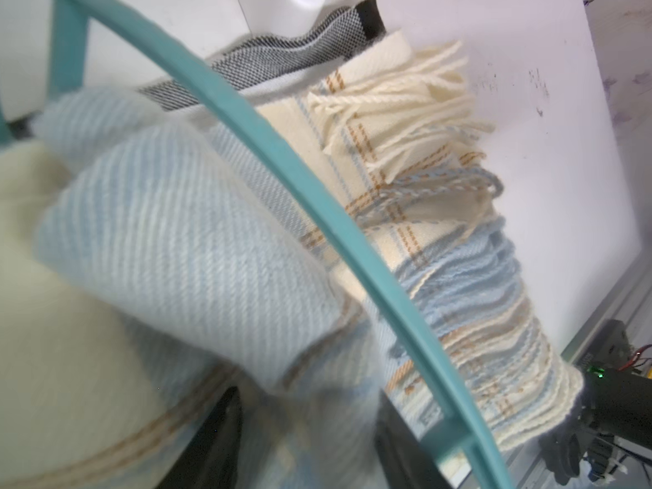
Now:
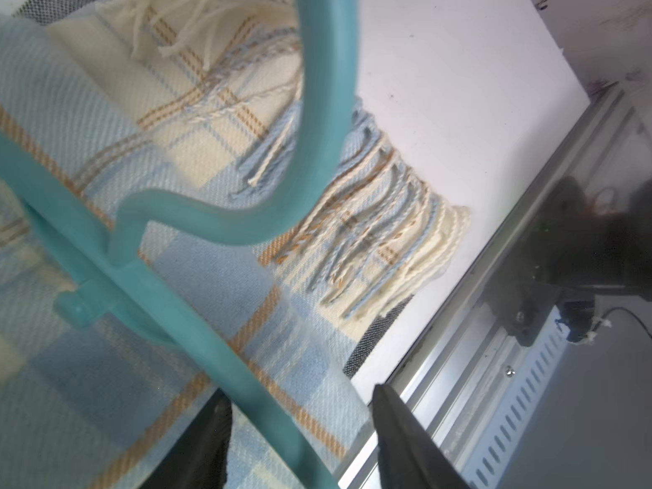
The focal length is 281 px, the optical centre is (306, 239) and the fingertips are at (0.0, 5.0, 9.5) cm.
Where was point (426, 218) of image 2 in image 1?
[545, 378]
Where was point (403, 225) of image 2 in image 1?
[526, 382]
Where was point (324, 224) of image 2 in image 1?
[452, 361]
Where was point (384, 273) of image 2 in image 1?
[495, 422]
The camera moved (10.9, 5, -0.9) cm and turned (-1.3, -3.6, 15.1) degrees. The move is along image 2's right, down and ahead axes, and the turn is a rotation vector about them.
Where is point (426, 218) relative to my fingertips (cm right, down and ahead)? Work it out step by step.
Match in image 1: (545, 378)
Lens distortion: small
Corrected for the turn = (545, 378) rotated by (1.3, 3.6, -15.1) degrees = (604, 306)
Shift in x = 604 - 426 = 178 px
Pixels from centre = 604 - 306 = 298 px
Depth = (focal length * move right - pixels from centre * move ahead) / shift = (281 * 10.9 - 298 * (-0.9)) / 178 = (3062.9 - (-268.2)) / 178 = 3331.1 / 178 = 18.7 cm
Right of the camera = (x - centre x) * depth / focal length = (426 - 306) * 18.7 / 281 = 8.0 cm
Down from the camera = (y - centre y) * depth / focal length = (218 - 239) * 18.7 / 281 = -1.4 cm
Offset = (right, down, depth) - fingertips = (8.0, -1.4, 18.7) - (0.0, 5.0, 9.5) = (8.0, -6.4, 9.2) cm
If I closed now, would that point be between the fingertips? no
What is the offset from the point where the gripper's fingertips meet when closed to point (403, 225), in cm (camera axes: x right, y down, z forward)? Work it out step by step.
Match in image 1: (526, 382)
Lens distortion: small
Corrected for the turn = (526, 382) rotated by (1.3, 3.6, -15.1) degrees = (585, 315)
Shift in x = 585 - 403 = 182 px
Pixels from centre = 585 - 306 = 279 px
Depth = (focal length * move right - pixels from centre * move ahead) / shift = (281 * 10.9 - 279 * (-0.9)) / 182 = (3062.9 - (-251.1)) / 182 = 3314 / 182 = 18.2 cm
Right of the camera = (x - centre x) * depth / focal length = (403 - 306) * 18.2 / 281 = 6.3 cm
Down from the camera = (y - centre y) * depth / focal length = (225 - 239) * 18.2 / 281 = -0.9 cm
Offset = (right, down, depth) - fingertips = (6.3, -0.9, 18.2) - (0.0, 5.0, 9.5) = (6.3, -5.9, 8.7) cm
If I closed now, would that point be between the fingertips? no
